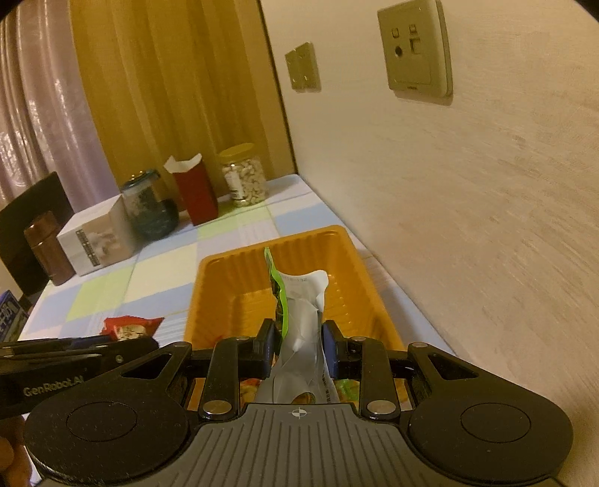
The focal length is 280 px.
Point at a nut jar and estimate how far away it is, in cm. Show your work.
Position in the image: (240, 161)
Edges: (226, 181), (262, 169)
Span in the image = sqrt((262 - 226)^2 + (181 - 169)^2) = 38 px
Actual span: about 9.0 cm
Depth = focal length * actual span / span in the image = 280 * 9.0 / 38 = 66.3 cm
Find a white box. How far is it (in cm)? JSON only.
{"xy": [98, 237], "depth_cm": 55.2}
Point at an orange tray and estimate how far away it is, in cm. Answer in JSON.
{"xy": [231, 298], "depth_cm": 40.3}
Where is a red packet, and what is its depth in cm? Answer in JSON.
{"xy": [121, 327], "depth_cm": 16.4}
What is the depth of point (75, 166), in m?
1.198
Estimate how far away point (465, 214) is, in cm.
19.9
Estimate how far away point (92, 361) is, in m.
0.104
